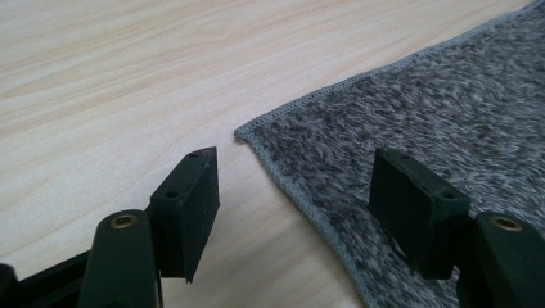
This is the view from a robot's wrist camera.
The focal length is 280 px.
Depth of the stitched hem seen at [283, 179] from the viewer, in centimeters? 12.3
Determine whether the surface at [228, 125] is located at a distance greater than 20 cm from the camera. nope
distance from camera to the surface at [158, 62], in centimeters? 14.2
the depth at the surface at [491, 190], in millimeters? 132
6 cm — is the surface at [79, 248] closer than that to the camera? nope
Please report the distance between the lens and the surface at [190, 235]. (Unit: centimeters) 7.2
